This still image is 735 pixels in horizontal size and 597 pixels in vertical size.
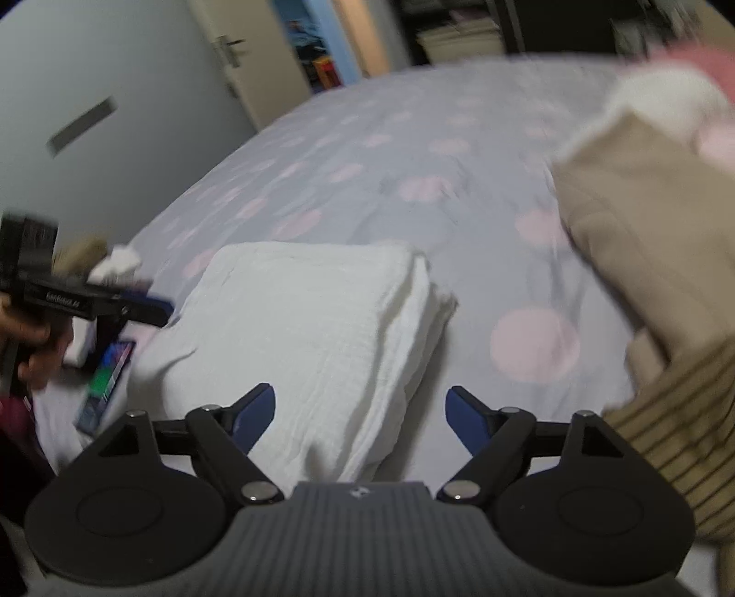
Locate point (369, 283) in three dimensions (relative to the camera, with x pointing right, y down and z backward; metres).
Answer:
(0.004, -0.019, -0.250)

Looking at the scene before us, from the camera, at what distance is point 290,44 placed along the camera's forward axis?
2136mm

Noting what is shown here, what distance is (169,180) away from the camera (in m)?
1.65

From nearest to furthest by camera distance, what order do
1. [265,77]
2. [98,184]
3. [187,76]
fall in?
1. [98,184]
2. [187,76]
3. [265,77]

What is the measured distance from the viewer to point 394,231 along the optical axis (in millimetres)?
395

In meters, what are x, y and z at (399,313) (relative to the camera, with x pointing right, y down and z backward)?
(0.024, 0.003, -0.229)

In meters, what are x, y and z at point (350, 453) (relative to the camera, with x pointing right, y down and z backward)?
(-0.008, 0.080, -0.177)

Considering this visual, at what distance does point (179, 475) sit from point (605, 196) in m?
0.34

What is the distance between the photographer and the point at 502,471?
0.199 ft

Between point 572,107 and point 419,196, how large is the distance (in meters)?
0.45

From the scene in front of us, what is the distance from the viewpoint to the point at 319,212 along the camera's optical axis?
1.609 ft

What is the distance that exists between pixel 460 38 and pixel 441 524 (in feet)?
8.61

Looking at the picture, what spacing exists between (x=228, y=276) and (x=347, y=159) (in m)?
0.39

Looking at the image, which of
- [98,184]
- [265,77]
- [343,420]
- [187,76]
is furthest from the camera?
[265,77]

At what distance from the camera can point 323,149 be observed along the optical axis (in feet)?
2.34

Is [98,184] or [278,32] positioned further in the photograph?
[278,32]

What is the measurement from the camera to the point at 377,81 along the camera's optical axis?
1.20 meters

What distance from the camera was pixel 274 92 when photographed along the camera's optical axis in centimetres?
207.7

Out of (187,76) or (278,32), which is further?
(278,32)

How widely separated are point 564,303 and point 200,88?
2.33m

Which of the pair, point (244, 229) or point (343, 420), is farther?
point (244, 229)

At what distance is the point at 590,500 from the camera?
0.148 ft

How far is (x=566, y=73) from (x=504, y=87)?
0.903ft
